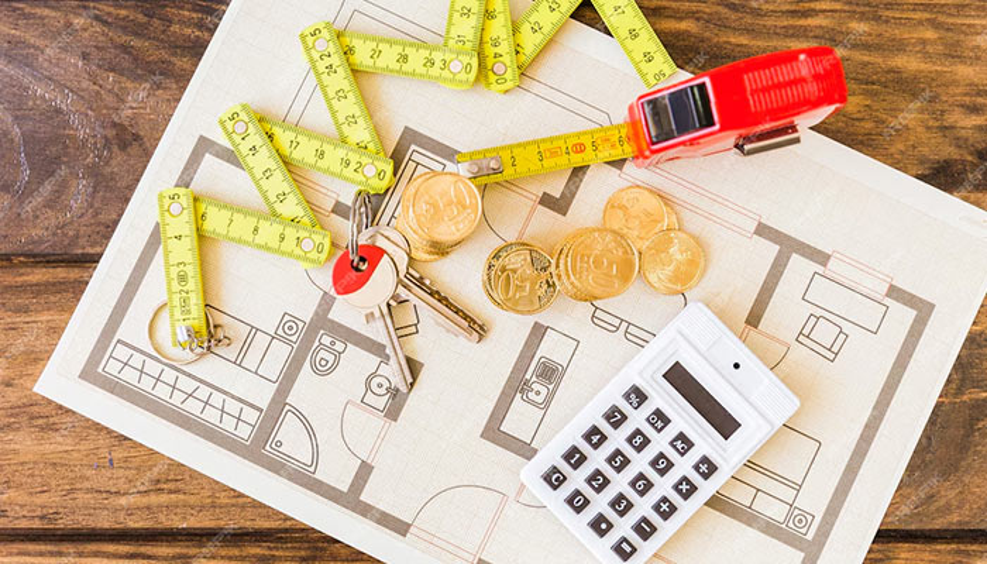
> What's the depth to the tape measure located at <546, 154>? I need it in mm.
331 mm
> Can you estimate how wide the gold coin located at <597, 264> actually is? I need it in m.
0.025 m
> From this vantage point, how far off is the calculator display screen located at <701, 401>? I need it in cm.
32.2 cm
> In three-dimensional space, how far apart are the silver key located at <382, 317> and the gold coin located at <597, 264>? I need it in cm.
7.7 cm
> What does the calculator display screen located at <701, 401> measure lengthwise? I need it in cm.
3.1 cm
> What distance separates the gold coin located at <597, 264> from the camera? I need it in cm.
32.3 cm
